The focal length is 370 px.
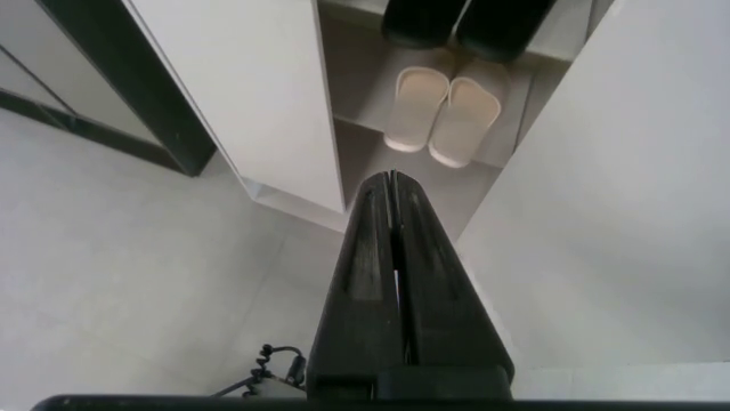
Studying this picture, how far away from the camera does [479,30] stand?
42.2cm

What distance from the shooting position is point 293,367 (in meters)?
0.850

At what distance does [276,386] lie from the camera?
2.710ft

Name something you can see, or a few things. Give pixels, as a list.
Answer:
- pale grey smooth floor [137, 263]
